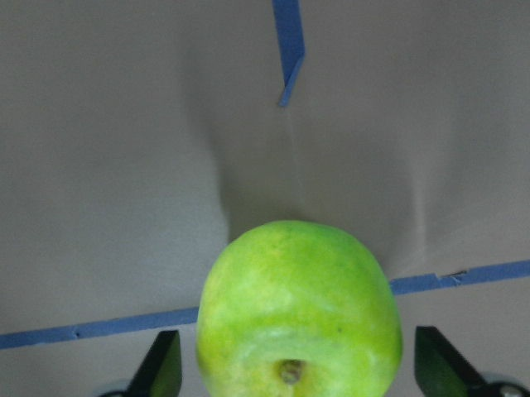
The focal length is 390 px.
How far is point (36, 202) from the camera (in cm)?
17.8
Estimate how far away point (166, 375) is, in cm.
12.7
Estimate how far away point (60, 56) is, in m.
0.152
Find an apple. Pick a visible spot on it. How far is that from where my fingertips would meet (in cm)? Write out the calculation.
Where the fingertips would meet: at (295, 337), depth ≈ 16.0 cm
Apple: at (299, 318), depth ≈ 12.1 cm
Ahead = object depth - fingertip depth = 12.1 - 16.0 = -3.9 cm
Right of the fingertips ≈ -0.2 cm
Down from the fingertips ≈ -2.0 cm
Total distance = √(ahead² + right² + down²) = √((-3.9)² + (-0.2)² + (-2.0)²) = 4.4 cm
